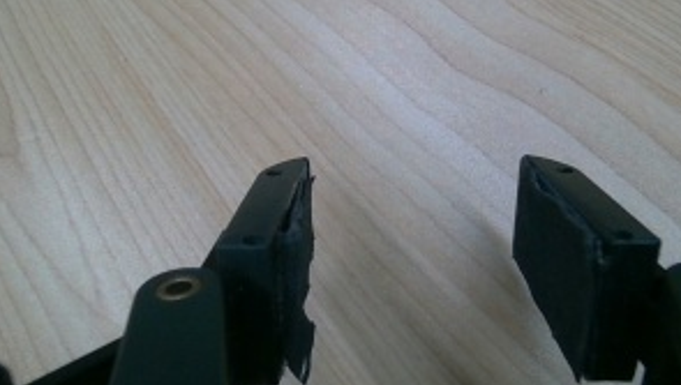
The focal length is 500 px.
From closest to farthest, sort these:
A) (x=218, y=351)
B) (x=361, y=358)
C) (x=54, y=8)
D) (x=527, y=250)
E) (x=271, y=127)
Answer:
(x=218, y=351) < (x=527, y=250) < (x=361, y=358) < (x=271, y=127) < (x=54, y=8)

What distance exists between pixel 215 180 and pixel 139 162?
0.87 inches

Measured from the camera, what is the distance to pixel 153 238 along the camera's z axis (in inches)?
5.02

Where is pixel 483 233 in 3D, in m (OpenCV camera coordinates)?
(0.034, 0.010, 0.119)

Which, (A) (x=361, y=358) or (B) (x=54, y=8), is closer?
(A) (x=361, y=358)

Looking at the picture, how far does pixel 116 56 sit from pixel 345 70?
0.068 meters

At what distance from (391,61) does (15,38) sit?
0.378ft

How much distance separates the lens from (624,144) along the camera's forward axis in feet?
0.400

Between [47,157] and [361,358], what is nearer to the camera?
[361,358]

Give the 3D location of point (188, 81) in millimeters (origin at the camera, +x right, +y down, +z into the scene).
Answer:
(-43, -32, 143)

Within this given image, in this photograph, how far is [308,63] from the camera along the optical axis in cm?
14.1

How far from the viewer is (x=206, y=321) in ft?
0.205

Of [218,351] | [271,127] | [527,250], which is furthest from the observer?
[271,127]

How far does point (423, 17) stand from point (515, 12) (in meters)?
0.027

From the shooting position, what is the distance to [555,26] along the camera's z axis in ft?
0.446

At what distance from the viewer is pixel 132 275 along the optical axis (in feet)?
0.409

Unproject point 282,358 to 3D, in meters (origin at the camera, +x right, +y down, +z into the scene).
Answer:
(-0.008, 0.024, 0.076)

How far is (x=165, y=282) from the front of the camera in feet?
0.229

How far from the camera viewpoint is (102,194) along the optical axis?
0.437ft

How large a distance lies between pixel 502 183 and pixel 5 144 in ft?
0.439

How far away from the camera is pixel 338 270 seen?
0.120 meters

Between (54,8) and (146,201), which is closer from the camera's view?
(146,201)

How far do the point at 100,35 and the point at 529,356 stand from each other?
5.79 inches
